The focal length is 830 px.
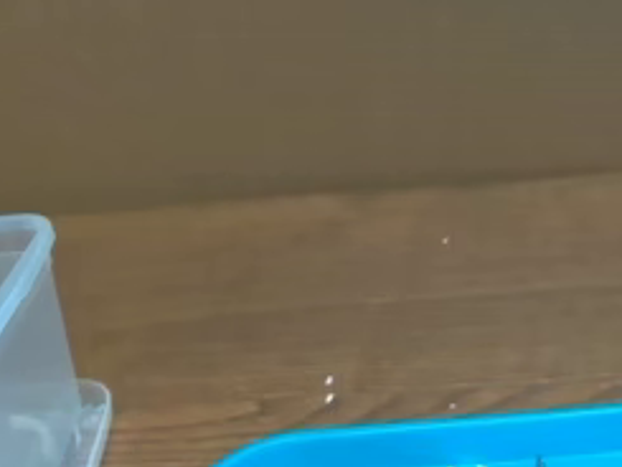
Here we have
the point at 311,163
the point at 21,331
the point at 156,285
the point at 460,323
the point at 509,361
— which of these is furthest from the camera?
the point at 311,163

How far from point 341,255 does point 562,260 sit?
135 millimetres

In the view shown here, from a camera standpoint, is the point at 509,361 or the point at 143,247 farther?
the point at 143,247

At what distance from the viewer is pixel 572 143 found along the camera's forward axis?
1.966ft

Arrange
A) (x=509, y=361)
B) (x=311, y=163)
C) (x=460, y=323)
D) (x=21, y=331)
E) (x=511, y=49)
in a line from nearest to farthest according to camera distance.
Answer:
1. (x=21, y=331)
2. (x=509, y=361)
3. (x=460, y=323)
4. (x=511, y=49)
5. (x=311, y=163)

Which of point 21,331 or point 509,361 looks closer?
point 21,331

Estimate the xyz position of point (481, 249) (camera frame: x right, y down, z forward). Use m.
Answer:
(0.105, 0.011, 0.502)

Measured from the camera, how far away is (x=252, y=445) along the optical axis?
0.34m

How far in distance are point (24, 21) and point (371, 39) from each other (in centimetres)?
24.1

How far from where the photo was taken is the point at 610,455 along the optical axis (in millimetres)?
325

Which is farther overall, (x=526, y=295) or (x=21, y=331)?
(x=526, y=295)

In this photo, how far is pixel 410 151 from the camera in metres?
0.61

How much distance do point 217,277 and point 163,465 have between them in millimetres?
175

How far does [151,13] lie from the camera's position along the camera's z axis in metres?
0.58

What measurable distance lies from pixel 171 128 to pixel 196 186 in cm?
4.8

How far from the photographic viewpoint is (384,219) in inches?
22.04

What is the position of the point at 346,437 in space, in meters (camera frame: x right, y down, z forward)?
(0.015, 0.085, 0.338)

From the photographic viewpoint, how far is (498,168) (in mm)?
612

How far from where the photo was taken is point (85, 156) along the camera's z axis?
0.64 m

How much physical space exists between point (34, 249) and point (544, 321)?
0.25 m

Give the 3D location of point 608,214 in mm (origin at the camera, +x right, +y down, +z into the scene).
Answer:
(189, -12, 519)

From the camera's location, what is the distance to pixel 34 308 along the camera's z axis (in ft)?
1.09

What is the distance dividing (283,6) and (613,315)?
0.30 m
